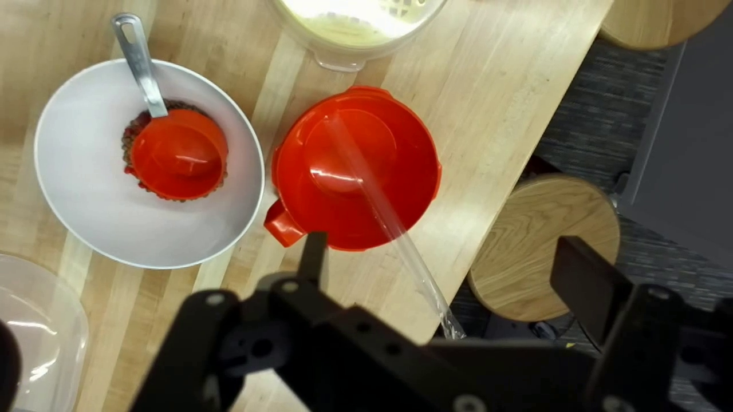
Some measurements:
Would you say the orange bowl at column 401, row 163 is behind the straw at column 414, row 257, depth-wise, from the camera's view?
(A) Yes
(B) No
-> (B) No
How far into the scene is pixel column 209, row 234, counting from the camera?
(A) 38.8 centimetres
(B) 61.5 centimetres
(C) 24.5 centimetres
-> (A) 38.8 centimetres
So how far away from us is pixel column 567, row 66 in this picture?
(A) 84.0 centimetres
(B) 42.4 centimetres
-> (B) 42.4 centimetres
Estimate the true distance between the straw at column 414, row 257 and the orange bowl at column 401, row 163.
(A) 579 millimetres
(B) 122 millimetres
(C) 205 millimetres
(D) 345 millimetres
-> (B) 122 millimetres
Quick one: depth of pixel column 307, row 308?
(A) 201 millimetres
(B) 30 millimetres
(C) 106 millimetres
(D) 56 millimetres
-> (C) 106 millimetres
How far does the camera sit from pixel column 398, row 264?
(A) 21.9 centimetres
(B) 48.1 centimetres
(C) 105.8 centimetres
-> (B) 48.1 centimetres
